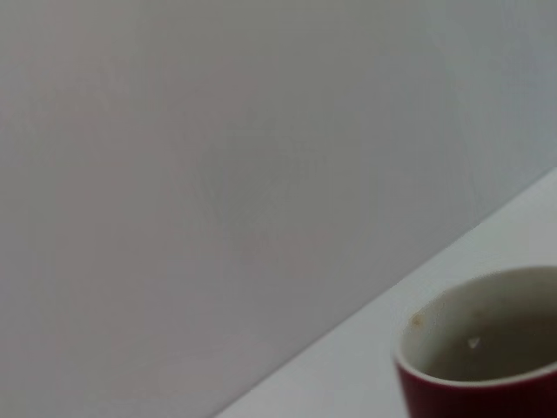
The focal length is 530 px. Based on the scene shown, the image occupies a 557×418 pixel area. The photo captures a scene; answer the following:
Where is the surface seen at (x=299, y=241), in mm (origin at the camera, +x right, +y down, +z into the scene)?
(26, 30, 515)

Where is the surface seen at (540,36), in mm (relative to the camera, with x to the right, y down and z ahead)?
(312, -204, 624)

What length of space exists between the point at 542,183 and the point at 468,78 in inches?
6.50

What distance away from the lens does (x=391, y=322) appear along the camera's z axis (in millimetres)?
502

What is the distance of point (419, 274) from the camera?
1.834ft

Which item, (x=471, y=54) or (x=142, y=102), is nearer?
(x=142, y=102)

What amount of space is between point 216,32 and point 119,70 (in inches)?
3.42

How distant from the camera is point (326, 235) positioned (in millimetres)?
527

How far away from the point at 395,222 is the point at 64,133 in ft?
1.07

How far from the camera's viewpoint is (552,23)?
0.63 m

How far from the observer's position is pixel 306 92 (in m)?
0.49

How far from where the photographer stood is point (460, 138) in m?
0.58

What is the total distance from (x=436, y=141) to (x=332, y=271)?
18.0cm

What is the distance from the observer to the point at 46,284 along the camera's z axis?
0.40 metres

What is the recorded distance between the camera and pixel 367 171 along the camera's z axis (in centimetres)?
52.9

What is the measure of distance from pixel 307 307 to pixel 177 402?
150mm

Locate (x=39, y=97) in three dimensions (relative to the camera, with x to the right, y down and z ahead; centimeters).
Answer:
(-17.1, -8.4, 39.3)

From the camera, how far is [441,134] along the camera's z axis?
0.57m

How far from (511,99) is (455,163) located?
10.8cm

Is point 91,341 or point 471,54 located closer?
point 91,341
